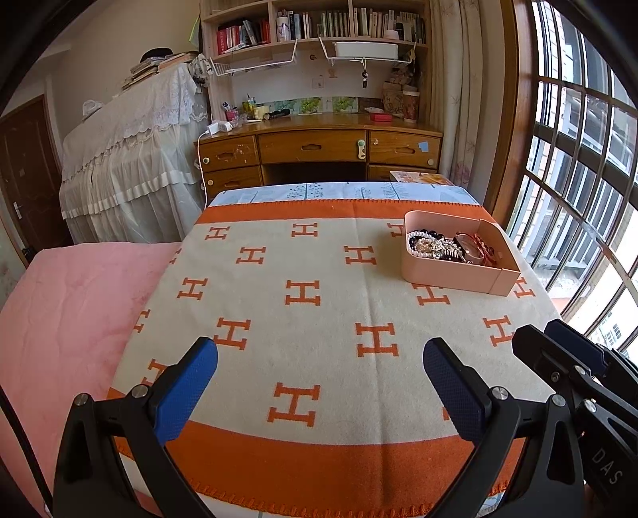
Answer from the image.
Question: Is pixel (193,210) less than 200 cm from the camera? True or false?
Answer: true

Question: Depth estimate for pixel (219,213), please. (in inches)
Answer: ~20.3 in

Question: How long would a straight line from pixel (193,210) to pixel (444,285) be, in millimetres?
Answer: ~1302 mm

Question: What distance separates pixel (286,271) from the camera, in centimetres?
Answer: ~36.1 cm

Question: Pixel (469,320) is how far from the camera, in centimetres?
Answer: ~27.1 cm

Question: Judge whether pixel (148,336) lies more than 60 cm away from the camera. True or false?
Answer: false

